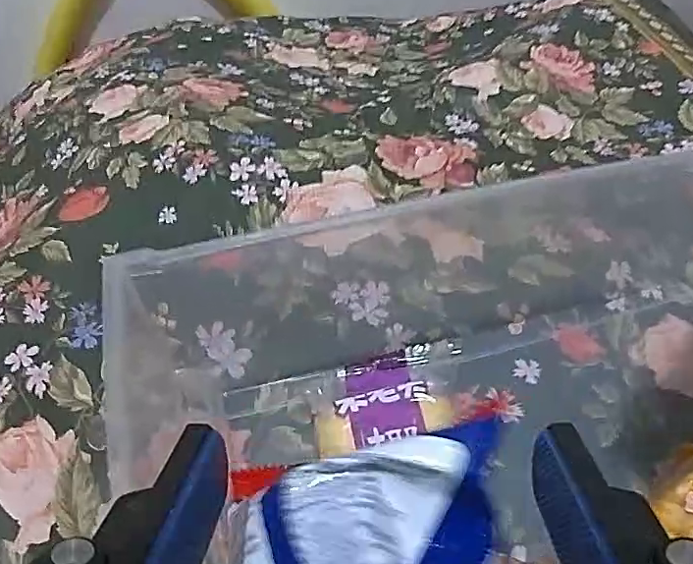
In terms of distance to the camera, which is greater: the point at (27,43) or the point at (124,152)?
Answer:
The point at (27,43)
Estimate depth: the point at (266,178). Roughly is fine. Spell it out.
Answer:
Three hundred millimetres
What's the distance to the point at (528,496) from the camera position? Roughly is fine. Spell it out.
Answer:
One hundred eighty-six millimetres
